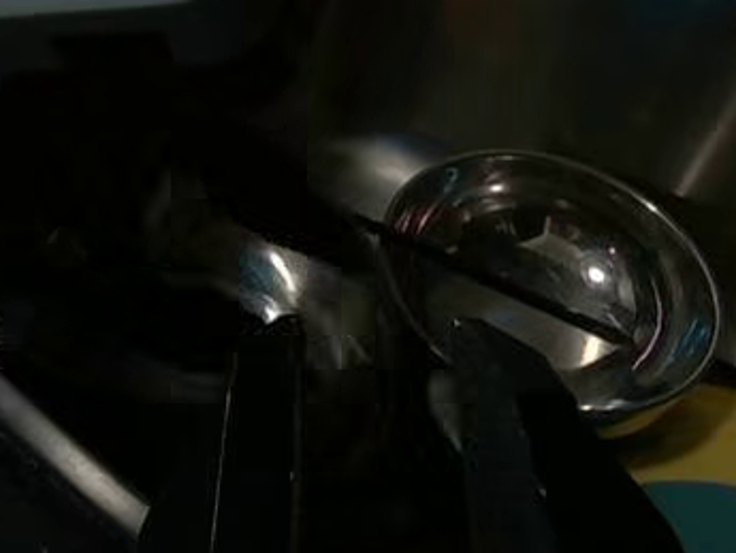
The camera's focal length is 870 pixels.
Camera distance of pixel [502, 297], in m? 0.446
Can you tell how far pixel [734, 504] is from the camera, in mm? 382
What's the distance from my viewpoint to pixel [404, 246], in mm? 443
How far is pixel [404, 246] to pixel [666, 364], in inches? 5.4
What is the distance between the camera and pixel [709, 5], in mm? 414
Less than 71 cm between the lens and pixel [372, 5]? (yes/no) yes
